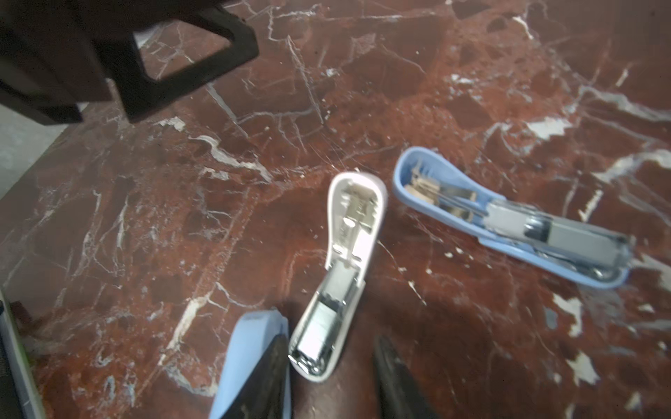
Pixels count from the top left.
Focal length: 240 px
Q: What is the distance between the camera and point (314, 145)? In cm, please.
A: 19.8
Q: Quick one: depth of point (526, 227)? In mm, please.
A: 117
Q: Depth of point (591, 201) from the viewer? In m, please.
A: 0.126
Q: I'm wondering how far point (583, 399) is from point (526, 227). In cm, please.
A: 7.0
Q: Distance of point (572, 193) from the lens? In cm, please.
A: 13.0
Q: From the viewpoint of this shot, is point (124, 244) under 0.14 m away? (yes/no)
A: No
